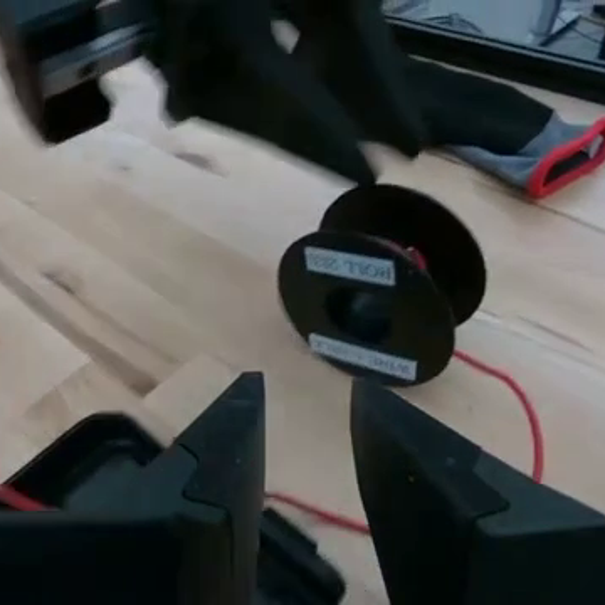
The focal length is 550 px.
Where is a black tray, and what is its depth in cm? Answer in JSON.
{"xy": [106, 447], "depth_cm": 18.9}
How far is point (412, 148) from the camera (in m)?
0.190
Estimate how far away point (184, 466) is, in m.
0.067
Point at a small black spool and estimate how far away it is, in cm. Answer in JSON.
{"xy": [382, 274], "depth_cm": 17.2}
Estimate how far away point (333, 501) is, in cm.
17.9
